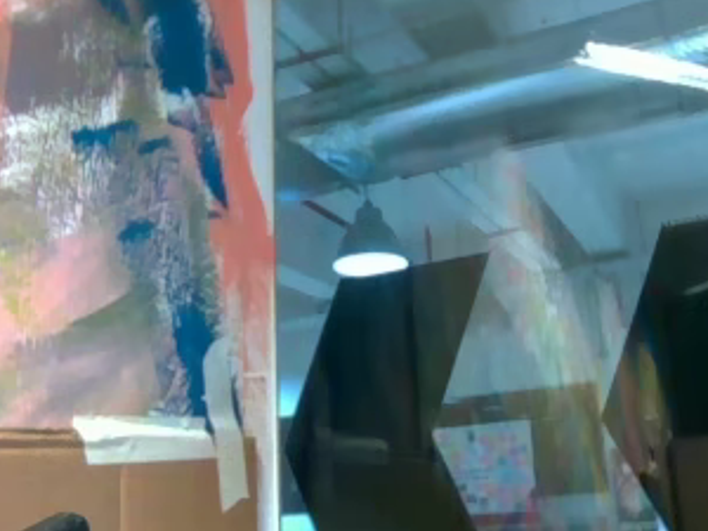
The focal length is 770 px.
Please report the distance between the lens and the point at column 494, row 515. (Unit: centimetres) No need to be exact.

The depth is 85 cm.

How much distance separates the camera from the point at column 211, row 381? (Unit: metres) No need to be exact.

Maybe 0.92 m.

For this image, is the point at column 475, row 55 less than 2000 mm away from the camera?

yes

